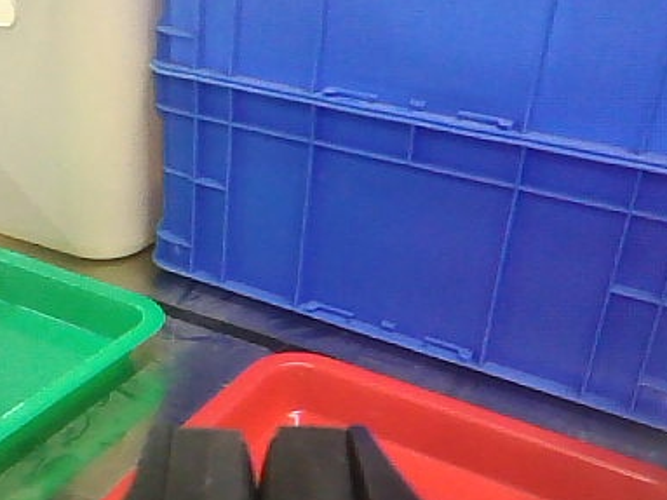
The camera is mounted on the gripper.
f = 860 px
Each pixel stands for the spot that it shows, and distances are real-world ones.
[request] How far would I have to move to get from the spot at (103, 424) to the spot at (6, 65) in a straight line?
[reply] 295 millimetres
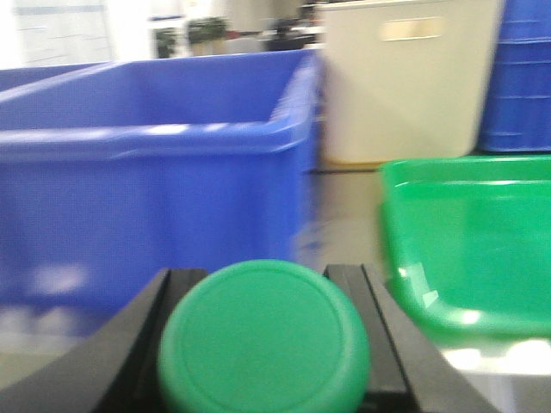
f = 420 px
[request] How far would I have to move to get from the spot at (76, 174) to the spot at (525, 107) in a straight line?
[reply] 604 millimetres
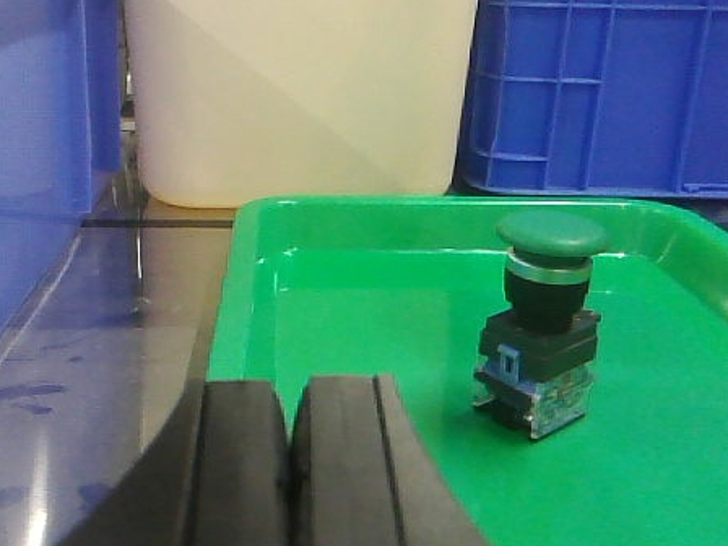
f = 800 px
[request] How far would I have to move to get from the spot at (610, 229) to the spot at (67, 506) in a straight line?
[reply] 349 millimetres
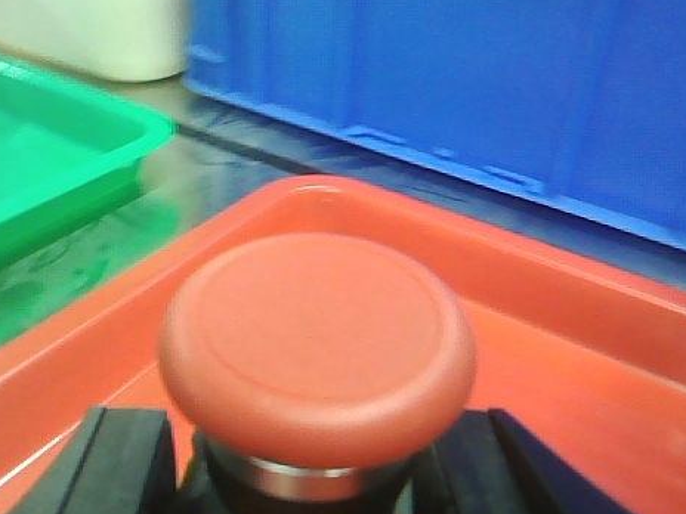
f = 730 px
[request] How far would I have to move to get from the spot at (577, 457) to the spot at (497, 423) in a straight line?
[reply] 176 millimetres
